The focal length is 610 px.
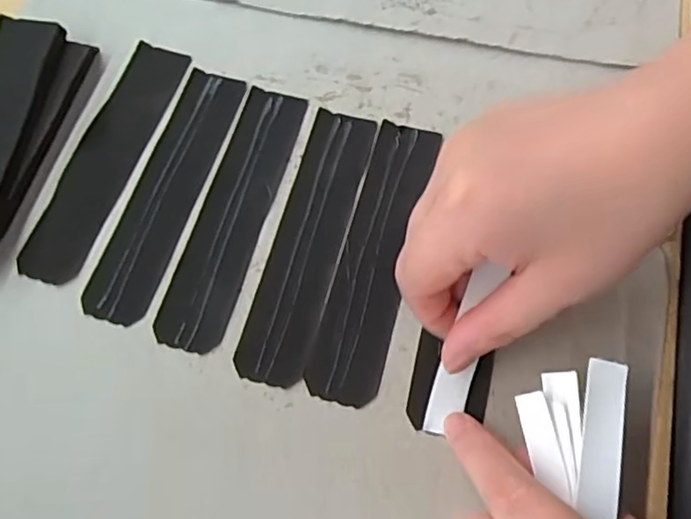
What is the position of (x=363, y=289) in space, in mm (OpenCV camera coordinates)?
(8, 14, 273)

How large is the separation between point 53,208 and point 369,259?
6.17 inches

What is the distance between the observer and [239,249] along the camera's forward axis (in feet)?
0.935

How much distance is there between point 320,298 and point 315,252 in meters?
0.023

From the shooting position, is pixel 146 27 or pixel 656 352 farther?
pixel 146 27

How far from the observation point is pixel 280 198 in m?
0.294

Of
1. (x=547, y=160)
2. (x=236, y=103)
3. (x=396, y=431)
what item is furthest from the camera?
(x=236, y=103)

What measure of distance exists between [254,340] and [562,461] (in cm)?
13.3

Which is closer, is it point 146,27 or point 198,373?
point 198,373

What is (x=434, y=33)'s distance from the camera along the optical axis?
32.8cm

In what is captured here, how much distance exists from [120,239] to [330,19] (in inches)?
6.47

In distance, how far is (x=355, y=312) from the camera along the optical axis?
0.269m

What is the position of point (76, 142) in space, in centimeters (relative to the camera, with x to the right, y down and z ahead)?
(-13.7, -5.9, 30.8)

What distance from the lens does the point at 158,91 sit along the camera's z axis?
320 mm

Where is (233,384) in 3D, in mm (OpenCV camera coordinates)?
(-48, 54, 261)

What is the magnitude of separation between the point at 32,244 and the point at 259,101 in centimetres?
13.2

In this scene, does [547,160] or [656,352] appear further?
[656,352]

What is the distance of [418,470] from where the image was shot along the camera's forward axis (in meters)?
0.245

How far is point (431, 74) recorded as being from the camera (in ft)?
1.050

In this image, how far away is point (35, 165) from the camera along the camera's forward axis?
0.985 ft

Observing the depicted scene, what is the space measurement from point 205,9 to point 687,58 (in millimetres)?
252

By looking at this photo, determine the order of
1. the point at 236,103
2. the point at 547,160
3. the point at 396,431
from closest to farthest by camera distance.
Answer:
the point at 547,160 < the point at 396,431 < the point at 236,103

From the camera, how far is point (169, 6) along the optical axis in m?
0.344
